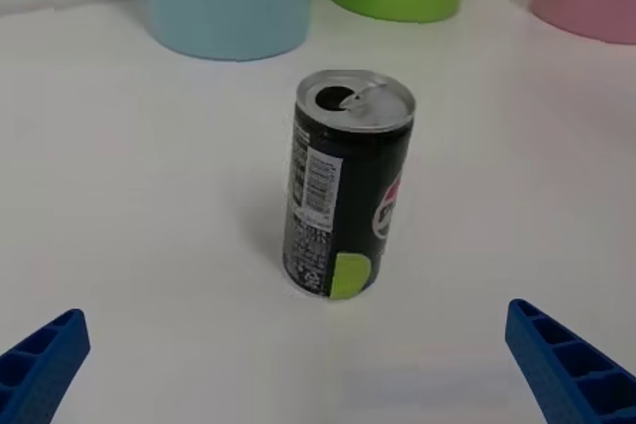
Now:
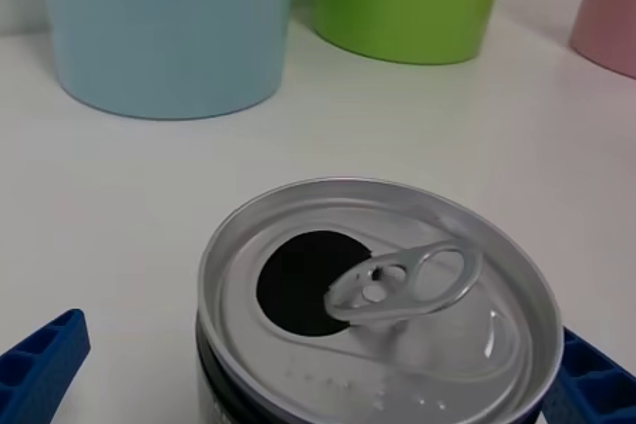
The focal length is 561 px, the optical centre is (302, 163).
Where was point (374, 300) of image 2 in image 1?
[355, 103]
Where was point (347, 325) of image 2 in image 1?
[346, 109]
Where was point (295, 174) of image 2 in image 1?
hidden
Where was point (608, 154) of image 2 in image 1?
[533, 85]
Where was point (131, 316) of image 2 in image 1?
[229, 164]
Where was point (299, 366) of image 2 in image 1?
[330, 116]
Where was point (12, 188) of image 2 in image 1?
[143, 99]
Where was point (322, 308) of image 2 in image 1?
[338, 106]
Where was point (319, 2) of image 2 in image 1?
out of view
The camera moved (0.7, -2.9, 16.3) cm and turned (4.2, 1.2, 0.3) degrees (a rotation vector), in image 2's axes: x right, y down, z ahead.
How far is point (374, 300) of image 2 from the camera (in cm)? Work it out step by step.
Same point in image 1: (355, 103)
Lens distortion: small
With the camera's turn undone = (355, 103) rotated by (-4.2, -1.2, -0.3) degrees = (343, 144)
Parallax in y = 144 - 300 = -156 px
Pixels from centre = 144 - 163 = -19 px
Depth = (focal length * move down - pixels from centre * move ahead) / parallax = (561 * (-2.9) - (-19) * 16.3) / (-156) = (-1626.9 - (-309.7)) / (-156) = -1317.2 / (-156) = 8.4 cm
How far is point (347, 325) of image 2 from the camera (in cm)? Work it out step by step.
Same point in image 1: (346, 109)
Lens distortion: small
With the camera's turn undone = (346, 109) rotated by (-4.2, -1.2, -0.3) degrees = (334, 150)
Parallax in y = 150 - 325 = -175 px
Pixels from centre = 150 - 163 = -13 px
Depth = (focal length * move down - pixels from centre * move ahead) / parallax = (561 * (-2.9) - (-13) * 16.3) / (-175) = (-1626.9 - (-211.9)) / (-175) = -1415 / (-175) = 8.1 cm
